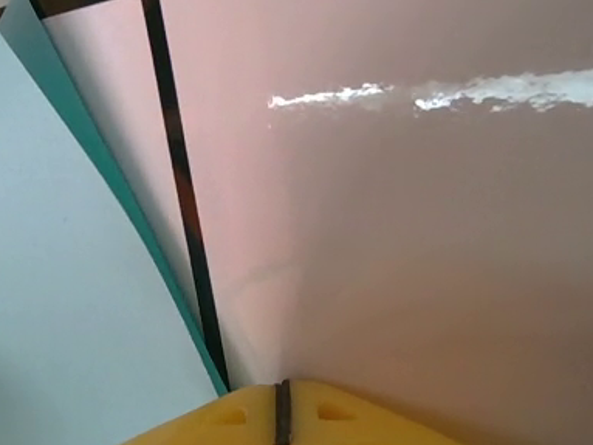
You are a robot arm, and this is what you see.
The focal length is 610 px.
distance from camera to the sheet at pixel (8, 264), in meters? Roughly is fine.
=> ~0.13 m
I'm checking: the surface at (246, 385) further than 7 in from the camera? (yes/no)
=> No
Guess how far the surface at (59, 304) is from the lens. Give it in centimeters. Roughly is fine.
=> ~13 cm
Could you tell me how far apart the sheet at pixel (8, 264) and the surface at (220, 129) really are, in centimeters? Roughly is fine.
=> ~7 cm
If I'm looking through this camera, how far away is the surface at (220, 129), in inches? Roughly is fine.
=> ~3 in
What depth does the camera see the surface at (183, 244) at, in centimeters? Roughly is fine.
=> ~10 cm
